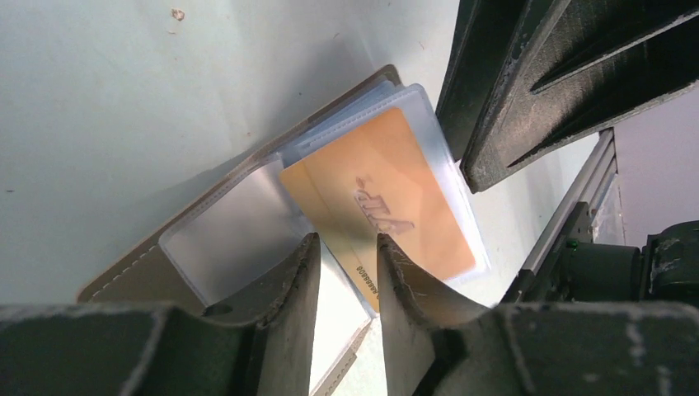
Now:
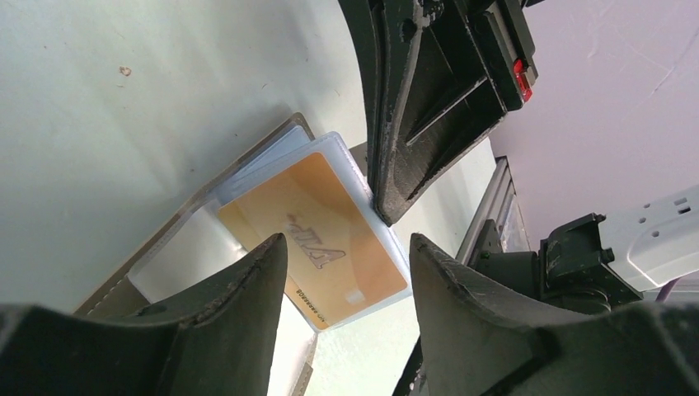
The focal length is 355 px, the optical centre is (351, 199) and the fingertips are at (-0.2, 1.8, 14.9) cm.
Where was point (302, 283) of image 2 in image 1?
[364, 259]
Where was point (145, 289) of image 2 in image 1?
[175, 255]
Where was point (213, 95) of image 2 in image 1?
[276, 45]
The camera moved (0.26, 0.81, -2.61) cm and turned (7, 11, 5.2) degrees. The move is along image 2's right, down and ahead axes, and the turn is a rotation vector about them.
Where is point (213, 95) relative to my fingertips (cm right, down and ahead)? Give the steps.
Match in image 1: (276, 45)
Lens distortion: small
Corrected for the turn = (276, 45) rotated by (-7, -11, -5.2) degrees = (194, 97)
Shift in x = 194 - 213 = -19 px
Pixels from centre = 194 - 351 = -157 px
Depth = (focal length · move right - pixels from centre · move ahead) / shift = (355 · 0.26 - (-157) · (-2.61)) / (-19) = (92.3 - 409.77) / (-19) = -317.47 / (-19) = 16.7 cm
Right of the camera = (x - centre x) · depth / focal length = (213 - 351) · 16.7 / 355 = -6.5 cm
Down from the camera = (y - centre y) · depth / focal length = (95 - 199) · 16.7 / 355 = -4.9 cm
From the fingertips = (right, down, depth) - fingertips = (-6.5, -4.9, 16.7) - (-0.2, 1.8, 14.9) = (-6.3, -6.7, 1.8) cm
If I closed now, would that point be between the fingertips? no
